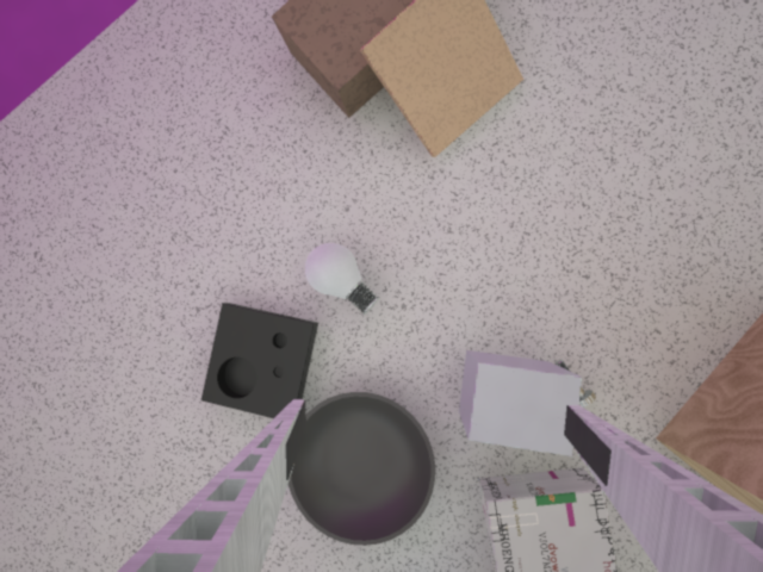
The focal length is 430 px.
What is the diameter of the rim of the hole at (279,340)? roughly 1.1 cm
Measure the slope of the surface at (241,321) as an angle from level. roughly 0 degrees
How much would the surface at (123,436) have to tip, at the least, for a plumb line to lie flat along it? roughly 90 degrees
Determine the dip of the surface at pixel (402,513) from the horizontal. roughly 52 degrees
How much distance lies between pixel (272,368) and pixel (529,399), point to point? roughly 16.8 cm
